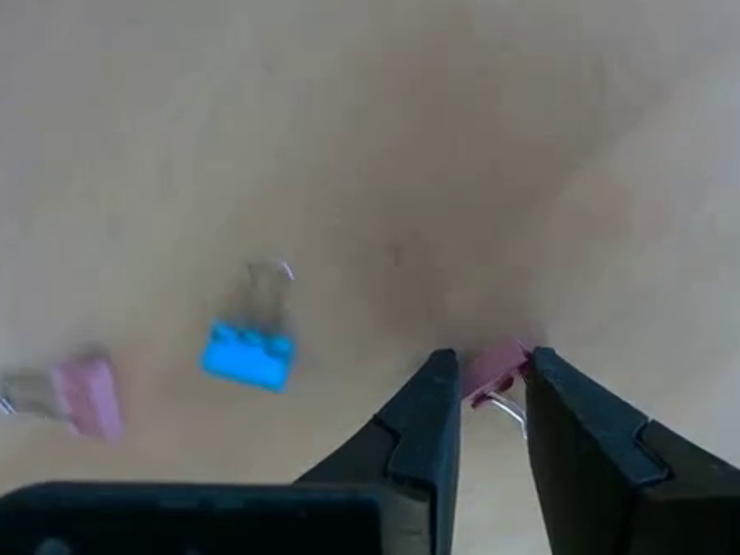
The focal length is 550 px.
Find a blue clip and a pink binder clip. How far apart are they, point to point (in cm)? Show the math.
Blue clip: pixel (247, 356), depth ≈ 10.9 cm
Pink binder clip: pixel (69, 393), depth ≈ 11.3 cm
Gap in the image plane ≈ 4.0 cm
Depth gap = 11.3 - 10.9 = 0.4 cm
Distance = √(gap in the image plane² + depth gap²) = √(4.0² + 0.4²) = 4.0 cm
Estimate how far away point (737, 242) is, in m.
0.108
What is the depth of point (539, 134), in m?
0.100
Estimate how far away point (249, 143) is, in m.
0.098
